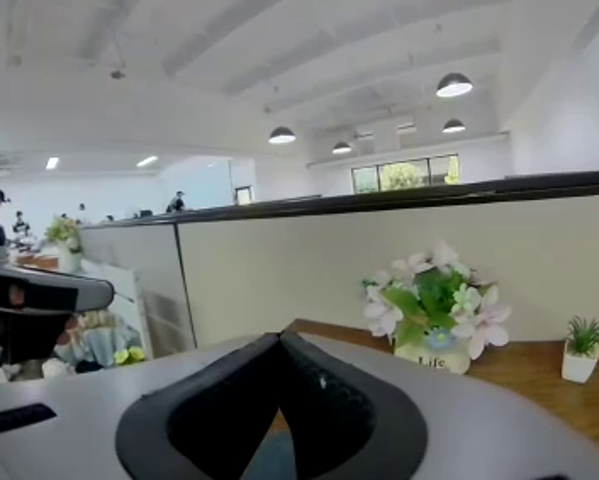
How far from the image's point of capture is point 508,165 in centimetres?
417.6

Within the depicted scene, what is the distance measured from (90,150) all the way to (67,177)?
126.3cm

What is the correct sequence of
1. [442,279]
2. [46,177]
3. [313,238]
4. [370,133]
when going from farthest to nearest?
[370,133] > [46,177] > [313,238] > [442,279]

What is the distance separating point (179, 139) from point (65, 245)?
3.58 m

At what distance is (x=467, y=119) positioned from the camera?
4.46 metres

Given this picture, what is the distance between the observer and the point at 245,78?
410.8 cm

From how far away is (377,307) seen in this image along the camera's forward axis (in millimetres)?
365

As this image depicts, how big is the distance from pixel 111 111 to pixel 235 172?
2.75 meters

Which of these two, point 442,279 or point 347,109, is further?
point 347,109

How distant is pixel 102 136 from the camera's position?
3.31 metres

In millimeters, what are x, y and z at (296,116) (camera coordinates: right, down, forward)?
(-50, -2864, 5494)

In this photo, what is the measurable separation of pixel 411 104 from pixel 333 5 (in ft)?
10.15

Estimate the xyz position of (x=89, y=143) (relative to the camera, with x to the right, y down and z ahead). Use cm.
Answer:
(-343.3, -150.5, 320.3)

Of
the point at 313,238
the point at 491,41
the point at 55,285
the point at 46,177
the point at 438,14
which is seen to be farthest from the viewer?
the point at 46,177

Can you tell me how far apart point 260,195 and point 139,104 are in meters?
2.97

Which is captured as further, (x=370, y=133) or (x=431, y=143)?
(x=370, y=133)

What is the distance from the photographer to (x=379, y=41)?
128.66 inches

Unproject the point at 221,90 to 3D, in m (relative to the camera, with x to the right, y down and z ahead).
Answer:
(-1.494, -2.876, 4.288)

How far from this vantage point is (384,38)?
317.4 centimetres

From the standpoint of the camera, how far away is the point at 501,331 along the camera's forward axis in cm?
25.9

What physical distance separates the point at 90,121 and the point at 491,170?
738.9cm

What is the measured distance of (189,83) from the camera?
3.96m

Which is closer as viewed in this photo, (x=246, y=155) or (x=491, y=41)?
(x=491, y=41)
